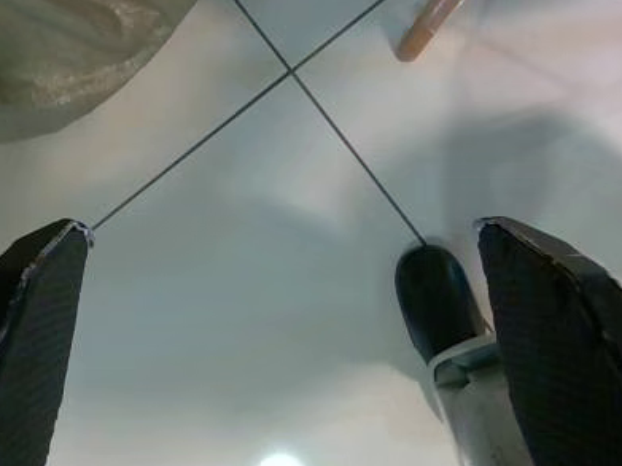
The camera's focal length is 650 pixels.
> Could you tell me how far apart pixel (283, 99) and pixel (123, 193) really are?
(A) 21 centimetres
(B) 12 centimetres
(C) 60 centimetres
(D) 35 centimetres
A
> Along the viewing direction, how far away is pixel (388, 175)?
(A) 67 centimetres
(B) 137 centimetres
A
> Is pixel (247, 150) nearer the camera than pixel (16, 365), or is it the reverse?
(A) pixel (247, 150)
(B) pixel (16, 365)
B
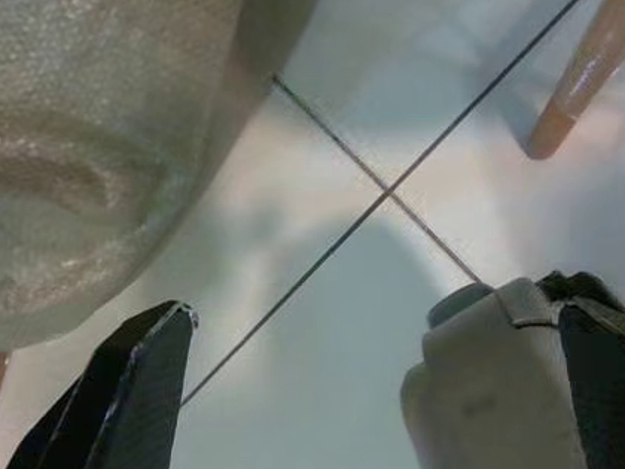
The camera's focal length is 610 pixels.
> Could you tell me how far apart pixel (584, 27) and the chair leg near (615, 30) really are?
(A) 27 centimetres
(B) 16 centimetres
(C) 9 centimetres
B
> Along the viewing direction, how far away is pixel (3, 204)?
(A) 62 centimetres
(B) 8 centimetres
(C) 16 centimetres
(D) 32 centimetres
D
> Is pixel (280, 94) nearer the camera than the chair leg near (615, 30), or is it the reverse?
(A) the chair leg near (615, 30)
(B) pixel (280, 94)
A
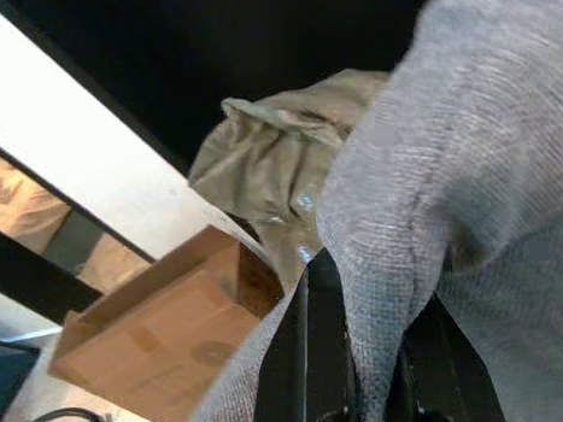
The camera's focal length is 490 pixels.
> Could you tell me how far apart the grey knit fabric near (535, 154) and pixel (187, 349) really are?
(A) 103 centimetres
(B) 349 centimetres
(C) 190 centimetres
A
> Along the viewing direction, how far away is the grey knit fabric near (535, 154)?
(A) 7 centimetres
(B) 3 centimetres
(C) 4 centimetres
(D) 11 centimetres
A
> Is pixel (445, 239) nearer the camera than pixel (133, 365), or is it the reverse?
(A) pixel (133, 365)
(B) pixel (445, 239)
B
